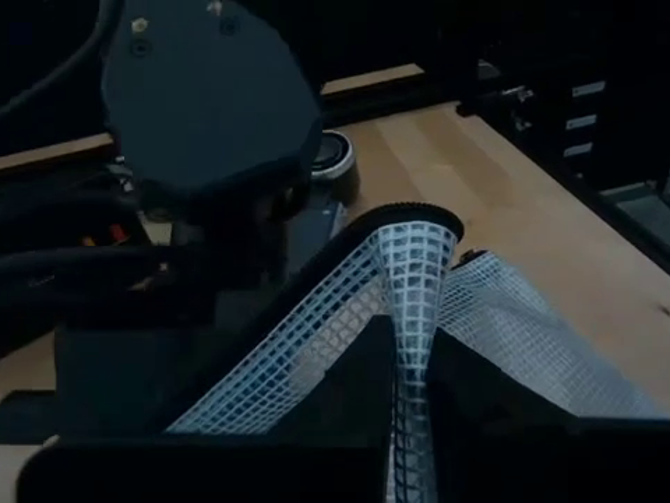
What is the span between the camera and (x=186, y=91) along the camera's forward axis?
5.61 inches

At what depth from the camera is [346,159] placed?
394mm

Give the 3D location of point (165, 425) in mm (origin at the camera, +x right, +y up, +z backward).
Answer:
(-43, -44, -114)

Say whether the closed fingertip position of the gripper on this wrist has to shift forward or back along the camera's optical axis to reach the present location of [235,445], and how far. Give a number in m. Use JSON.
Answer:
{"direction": "back", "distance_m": 0.075}

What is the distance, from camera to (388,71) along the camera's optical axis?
69.2 centimetres

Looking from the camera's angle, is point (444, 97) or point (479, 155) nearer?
point (479, 155)

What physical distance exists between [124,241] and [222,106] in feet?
0.90

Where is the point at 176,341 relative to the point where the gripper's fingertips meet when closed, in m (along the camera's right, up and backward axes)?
(-0.061, -0.007, -0.029)

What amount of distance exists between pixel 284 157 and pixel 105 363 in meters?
0.08

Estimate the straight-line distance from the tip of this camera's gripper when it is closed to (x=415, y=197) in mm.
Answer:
334

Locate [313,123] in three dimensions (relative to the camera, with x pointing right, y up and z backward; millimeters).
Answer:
(-7, 40, -143)

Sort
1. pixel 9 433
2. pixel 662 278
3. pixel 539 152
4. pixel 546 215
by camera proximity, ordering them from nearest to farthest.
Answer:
pixel 9 433
pixel 662 278
pixel 546 215
pixel 539 152

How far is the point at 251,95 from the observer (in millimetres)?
143

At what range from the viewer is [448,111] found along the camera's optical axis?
577 millimetres

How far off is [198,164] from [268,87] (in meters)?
0.03

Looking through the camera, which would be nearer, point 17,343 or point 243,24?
point 243,24

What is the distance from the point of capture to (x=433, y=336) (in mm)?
87

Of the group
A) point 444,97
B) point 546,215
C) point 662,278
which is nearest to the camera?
point 662,278

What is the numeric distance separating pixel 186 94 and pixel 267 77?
2.6 centimetres

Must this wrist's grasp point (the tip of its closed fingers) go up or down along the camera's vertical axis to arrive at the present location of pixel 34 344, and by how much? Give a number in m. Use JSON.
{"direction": "down", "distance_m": 0.053}

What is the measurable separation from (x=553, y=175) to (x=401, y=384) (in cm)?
39.8

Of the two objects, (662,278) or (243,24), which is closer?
(243,24)

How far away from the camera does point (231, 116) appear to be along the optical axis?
0.463 ft

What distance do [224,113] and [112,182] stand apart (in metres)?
0.25

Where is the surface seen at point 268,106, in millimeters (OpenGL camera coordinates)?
(-21, 45, -143)

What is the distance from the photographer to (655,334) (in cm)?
26.5

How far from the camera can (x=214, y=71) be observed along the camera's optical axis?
145 millimetres
